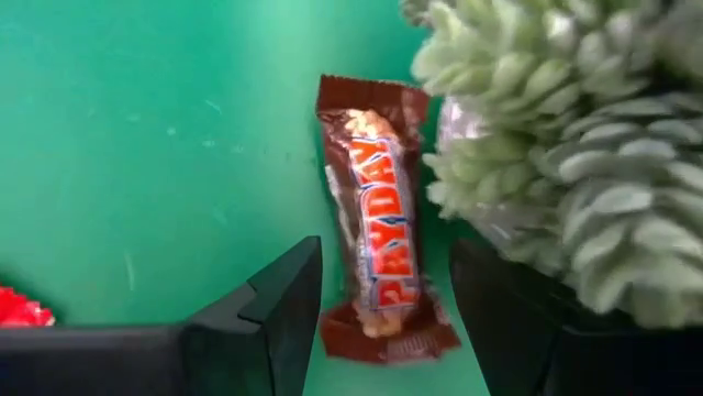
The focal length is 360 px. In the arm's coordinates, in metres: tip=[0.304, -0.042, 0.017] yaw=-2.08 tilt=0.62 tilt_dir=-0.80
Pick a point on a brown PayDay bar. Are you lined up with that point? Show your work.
Brown PayDay bar: pixel (379, 220)
Spot straight below the gripper: (381, 258)
Gap right in the picture ≈ -0.001 m
Gap up in the picture ≈ 0.012 m
Picture right, in the arm's axes = (cos(yaw), sin(yaw)) = (cos(-2.08), sin(-2.08)) = (-0.487, -0.873)
Picture up, in the arm's axes = (-sin(yaw), cos(yaw)) = (0.873, -0.487)
Move = gap right × picture right + gap up × picture up = -0.001 × (-0.487, -0.873) + 0.012 × (0.873, -0.487) = (0.011, -0.005) m
New position = tip + move = (0.304, -0.042) + (0.011, -0.005) = (0.315, -0.047) m
Length of the move = √(0.011² + (-0.005)²) = 0.012 m
Lined up (within 0.02 m)? 0.012 < 0.02, so yes
